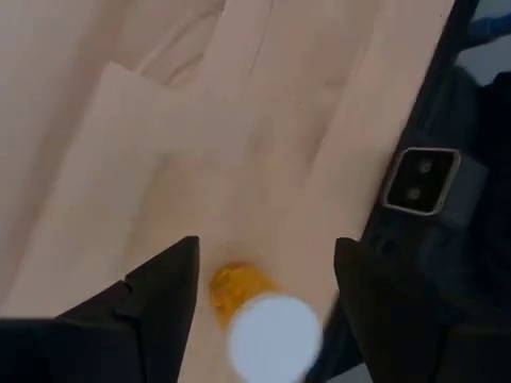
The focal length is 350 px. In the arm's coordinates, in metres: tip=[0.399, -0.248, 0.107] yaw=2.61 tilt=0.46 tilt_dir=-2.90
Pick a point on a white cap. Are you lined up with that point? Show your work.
White cap: pixel (276, 329)
Going straight down, the gripper lands at: (198, 219)
Offset right in the image: about 0.024 m
Offset up in the image: about -0.046 m
Image right, in the arm's axes = (cos(yaw), sin(yaw)) = (cos(2.61), sin(2.61)) = (-0.862, 0.507)
Image up, in the arm's axes = (-sin(yaw), cos(yaw)) = (-0.507, -0.862)
Move = offset right * image right + offset up * image up = 0.024 * (-0.862, 0.507) + (-0.046) * (-0.507, -0.862) = (0.003, 0.052) m
New position = tip + move = (0.399, -0.248) + (0.003, 0.052) = (0.402, -0.196) m
Length of the move = sqrt(0.003^2 + 0.052^2) = 0.052 m
Lined up (within 0.02 m)? 0.052 >= 0.02, so no
